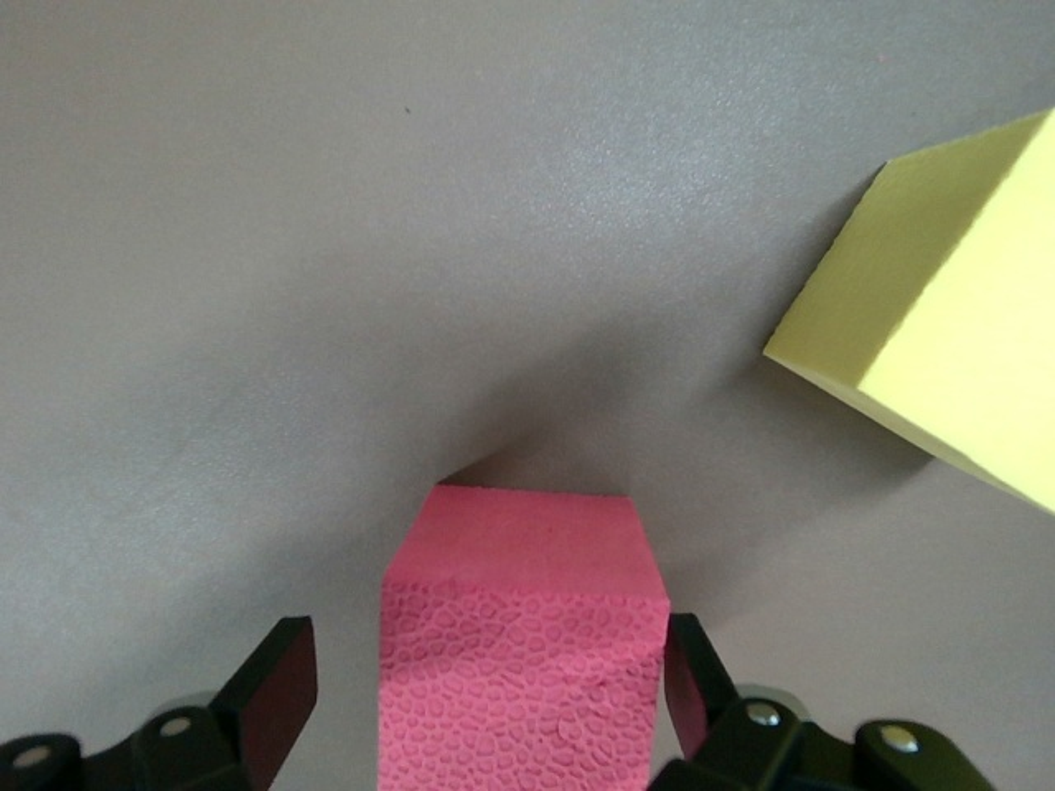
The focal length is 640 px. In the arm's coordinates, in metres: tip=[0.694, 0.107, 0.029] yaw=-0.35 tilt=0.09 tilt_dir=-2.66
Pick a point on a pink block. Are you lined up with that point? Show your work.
Pink block: at (525, 608)
Where the gripper would land: (489, 630)
Gap right in the picture ~ 0.011 m
Gap up in the picture ~ 0.020 m
Picture right, in the arm's axes = (cos(yaw), sin(yaw)) = (cos(-0.35), sin(-0.35)) = (0.939, -0.343)
Picture up, in the arm's axes = (-sin(yaw), cos(yaw)) = (0.343, 0.939)
Move = gap right * picture right + gap up * picture up = 0.011 * (0.939, -0.343) + 0.020 * (0.343, 0.939) = (0.017, 0.015) m
Target = tip + move = (0.694, 0.107) + (0.017, 0.015) = (0.711, 0.122) m
Length of the move = sqrt(0.017**2 + 0.015**2) = 0.023 m
Lined up (within 0.02 m)? 0.023 >= 0.02, so no
